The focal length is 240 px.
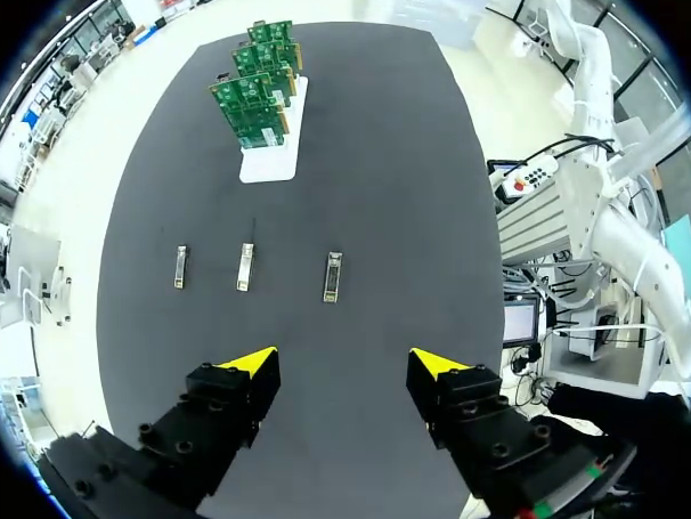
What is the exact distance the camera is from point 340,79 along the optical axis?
13.86 inches

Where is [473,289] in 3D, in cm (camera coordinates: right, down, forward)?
(16.6, 3.8, 27.8)

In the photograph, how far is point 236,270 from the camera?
0.923 feet

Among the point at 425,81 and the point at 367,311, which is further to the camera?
the point at 425,81

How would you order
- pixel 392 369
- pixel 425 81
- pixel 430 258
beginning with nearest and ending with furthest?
pixel 392 369, pixel 430 258, pixel 425 81

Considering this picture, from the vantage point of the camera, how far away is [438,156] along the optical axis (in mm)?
317

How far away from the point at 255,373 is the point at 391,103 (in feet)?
1.369

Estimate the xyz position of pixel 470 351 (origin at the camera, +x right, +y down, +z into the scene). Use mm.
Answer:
(160, 118, 262)

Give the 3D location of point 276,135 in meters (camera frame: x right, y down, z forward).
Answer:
(-0.085, -0.152, 0.257)

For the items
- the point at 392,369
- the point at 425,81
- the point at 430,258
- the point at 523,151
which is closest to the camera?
the point at 392,369

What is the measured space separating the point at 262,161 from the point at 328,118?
0.125 m

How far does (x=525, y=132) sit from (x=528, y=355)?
1.560 meters

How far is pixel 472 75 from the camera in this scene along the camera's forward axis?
1352 mm

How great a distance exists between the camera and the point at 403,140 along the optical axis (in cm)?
32.1

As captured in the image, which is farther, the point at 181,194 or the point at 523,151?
the point at 523,151

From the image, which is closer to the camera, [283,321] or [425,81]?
[283,321]

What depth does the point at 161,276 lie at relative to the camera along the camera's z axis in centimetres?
27.7

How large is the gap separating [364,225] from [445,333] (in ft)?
0.552

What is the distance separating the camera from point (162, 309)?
0.877ft

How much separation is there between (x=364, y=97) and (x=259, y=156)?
204mm

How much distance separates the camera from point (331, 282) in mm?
280

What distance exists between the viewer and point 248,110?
208 millimetres

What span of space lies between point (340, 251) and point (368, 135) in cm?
18.4
